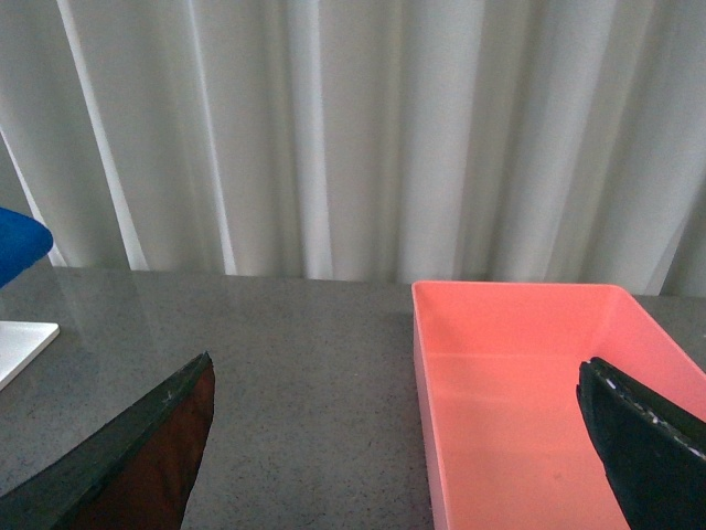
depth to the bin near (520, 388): 50 centimeters
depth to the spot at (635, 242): 65 centimeters
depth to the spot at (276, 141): 66 centimeters
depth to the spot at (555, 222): 62 centimeters
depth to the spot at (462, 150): 59 centimeters
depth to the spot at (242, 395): 50 centimeters
